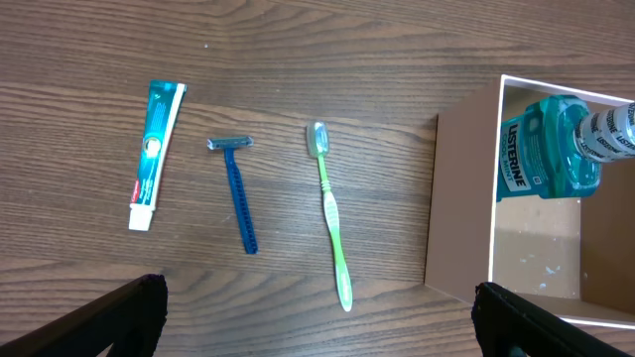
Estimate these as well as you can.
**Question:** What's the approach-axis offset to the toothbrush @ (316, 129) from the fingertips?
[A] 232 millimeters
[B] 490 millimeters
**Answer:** A

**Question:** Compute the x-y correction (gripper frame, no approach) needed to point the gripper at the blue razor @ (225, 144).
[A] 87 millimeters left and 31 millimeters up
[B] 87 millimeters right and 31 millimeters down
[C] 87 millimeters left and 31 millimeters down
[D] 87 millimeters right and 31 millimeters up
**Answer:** C

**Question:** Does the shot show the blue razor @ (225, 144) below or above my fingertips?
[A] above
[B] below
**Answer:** A

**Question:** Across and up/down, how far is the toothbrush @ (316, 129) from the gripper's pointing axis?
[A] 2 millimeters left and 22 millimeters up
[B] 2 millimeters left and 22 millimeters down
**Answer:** B

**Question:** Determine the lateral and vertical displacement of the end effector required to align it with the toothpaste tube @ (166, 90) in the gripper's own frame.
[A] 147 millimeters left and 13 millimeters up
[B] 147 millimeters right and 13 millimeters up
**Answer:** A

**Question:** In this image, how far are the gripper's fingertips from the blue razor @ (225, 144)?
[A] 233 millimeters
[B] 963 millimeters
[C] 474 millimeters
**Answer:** A

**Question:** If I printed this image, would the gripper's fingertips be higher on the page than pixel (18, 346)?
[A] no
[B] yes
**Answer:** B

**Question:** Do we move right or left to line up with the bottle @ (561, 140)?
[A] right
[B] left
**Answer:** A

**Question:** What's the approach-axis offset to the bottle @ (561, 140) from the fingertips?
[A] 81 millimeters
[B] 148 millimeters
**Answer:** B

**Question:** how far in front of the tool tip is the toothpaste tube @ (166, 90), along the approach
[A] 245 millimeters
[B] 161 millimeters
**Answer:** A

